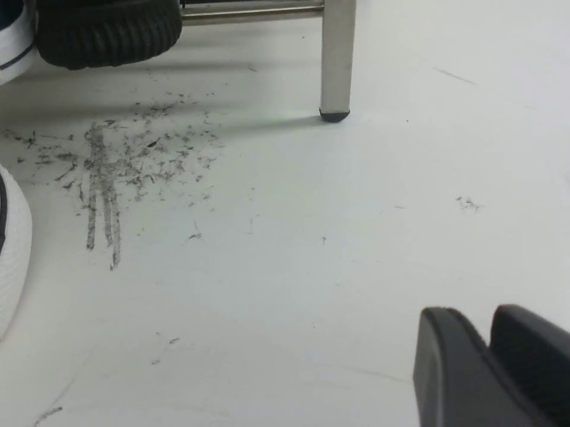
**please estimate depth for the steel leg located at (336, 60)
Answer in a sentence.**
I'd say 36.5 centimeters.

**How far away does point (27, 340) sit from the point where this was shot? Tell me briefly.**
25.9 centimeters, roughly.

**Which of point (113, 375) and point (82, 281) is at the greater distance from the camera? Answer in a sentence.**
Point (82, 281), it's more distant.

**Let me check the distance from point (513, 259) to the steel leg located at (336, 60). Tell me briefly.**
17.0 centimeters

